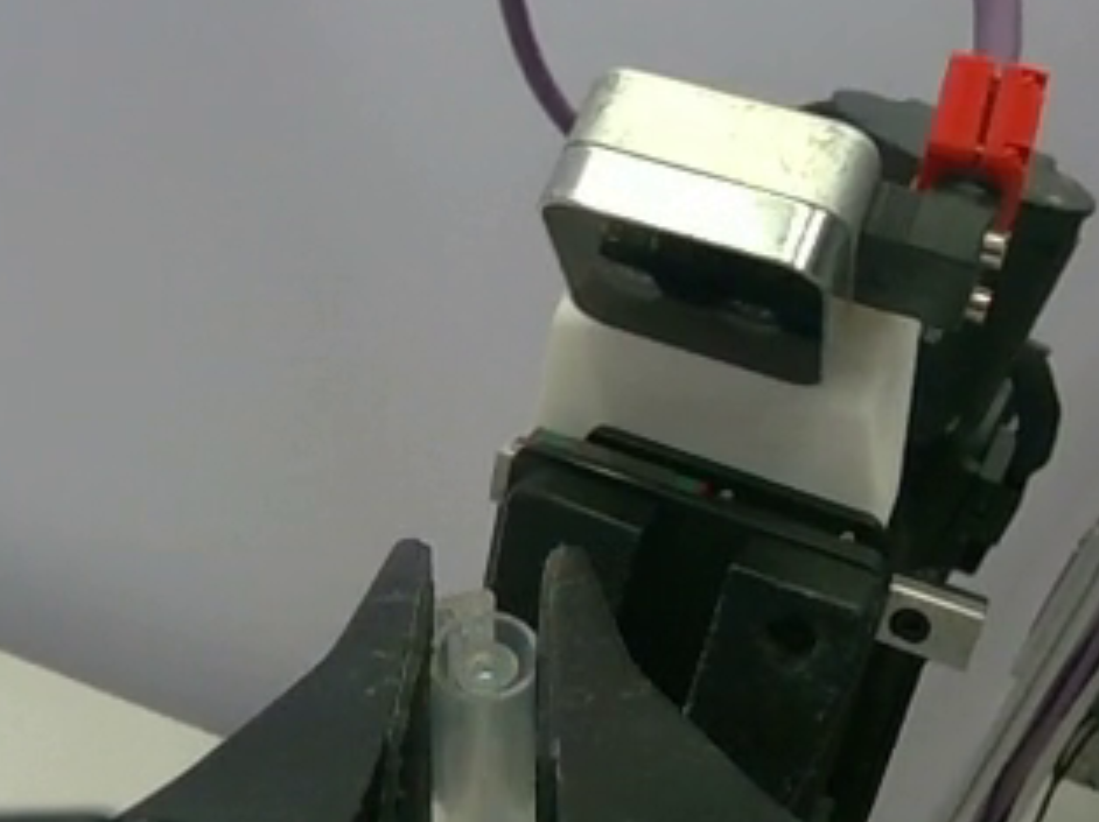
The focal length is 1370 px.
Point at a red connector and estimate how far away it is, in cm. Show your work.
Position in the image: (995, 99)
Opposite edges: (931, 124), (1029, 151)
Apparent size = √((1029 − 931)² + (151 − 124)²) = 102 px
Actual size ≈ 1.4 cm
Depth = focal length × actual size / apparent size = 1370 × 1.4 / 102 = 18.8 cm
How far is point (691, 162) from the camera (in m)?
0.176
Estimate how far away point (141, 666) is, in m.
0.829
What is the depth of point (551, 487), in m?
0.199
